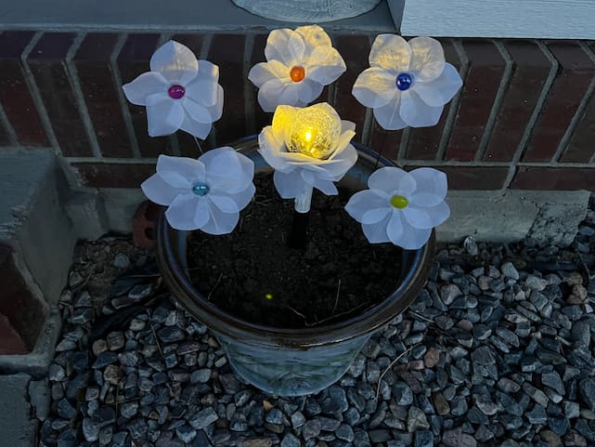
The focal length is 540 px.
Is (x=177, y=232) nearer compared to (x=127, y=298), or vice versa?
(x=177, y=232)

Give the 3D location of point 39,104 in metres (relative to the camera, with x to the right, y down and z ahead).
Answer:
(-0.58, -0.27, 1.22)

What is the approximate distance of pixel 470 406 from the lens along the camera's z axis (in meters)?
1.32

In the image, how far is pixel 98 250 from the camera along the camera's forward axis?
1.56 m

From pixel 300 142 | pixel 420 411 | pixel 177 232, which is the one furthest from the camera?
pixel 420 411

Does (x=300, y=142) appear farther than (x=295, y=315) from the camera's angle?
No

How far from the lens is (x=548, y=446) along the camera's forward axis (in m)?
1.25

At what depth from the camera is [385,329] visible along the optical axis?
1.43 metres

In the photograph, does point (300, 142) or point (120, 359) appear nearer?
point (300, 142)

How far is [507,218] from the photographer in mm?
1580

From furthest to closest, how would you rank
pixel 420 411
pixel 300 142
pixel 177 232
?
pixel 420 411
pixel 177 232
pixel 300 142

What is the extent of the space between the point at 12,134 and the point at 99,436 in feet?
2.41

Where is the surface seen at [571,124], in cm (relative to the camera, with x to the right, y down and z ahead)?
(65, -23, 129)

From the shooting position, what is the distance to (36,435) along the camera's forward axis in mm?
1255

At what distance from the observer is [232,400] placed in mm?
1297

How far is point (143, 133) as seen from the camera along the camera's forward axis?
1.28 meters

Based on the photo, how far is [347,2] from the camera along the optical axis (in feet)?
4.26

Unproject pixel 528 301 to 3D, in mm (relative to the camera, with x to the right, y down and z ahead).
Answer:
(636, 214, 1507)

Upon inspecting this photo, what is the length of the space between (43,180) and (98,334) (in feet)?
1.35

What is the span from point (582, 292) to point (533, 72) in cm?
67

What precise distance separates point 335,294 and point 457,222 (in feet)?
2.03

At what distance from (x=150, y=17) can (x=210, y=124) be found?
0.53 m

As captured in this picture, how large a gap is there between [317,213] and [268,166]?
156 millimetres
